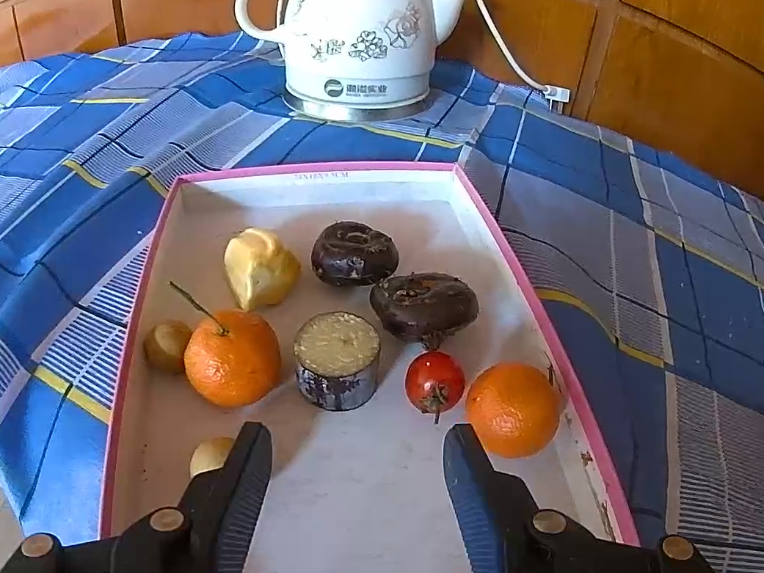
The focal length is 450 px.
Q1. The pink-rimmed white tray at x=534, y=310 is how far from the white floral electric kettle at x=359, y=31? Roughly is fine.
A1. 283 mm.

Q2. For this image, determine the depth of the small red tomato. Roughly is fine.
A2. 180 mm.

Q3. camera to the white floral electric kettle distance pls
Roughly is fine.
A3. 330 mm.

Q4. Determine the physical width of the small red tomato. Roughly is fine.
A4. 26 mm.

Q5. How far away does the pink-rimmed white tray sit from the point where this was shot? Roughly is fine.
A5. 203 mm.

